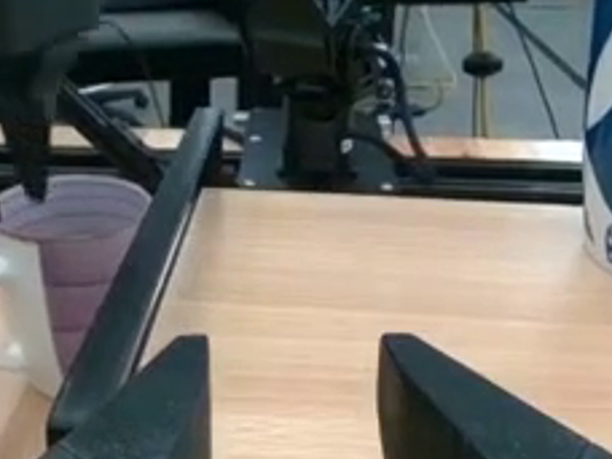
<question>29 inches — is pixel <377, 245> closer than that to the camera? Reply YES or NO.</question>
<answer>YES</answer>
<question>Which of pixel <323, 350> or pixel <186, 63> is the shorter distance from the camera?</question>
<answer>Closer: pixel <323, 350></answer>
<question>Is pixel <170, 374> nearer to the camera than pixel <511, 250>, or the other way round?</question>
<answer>That's pixel <170, 374>.</answer>
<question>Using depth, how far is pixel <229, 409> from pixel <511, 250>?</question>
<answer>Straight line: 5.5 inches.</answer>
